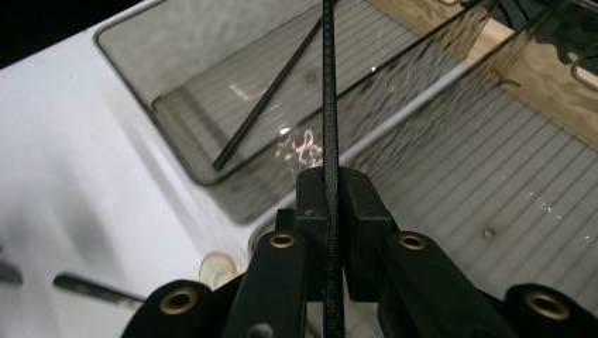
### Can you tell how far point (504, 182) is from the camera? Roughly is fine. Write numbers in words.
twenty-two centimetres

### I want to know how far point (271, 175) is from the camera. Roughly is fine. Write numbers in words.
nineteen centimetres

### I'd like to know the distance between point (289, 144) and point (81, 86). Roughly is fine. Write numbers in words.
twenty-five centimetres

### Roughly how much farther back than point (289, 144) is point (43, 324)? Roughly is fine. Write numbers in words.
three centimetres

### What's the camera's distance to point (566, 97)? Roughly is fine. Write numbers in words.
twenty-three centimetres

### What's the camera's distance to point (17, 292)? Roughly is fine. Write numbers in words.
twenty-one centimetres

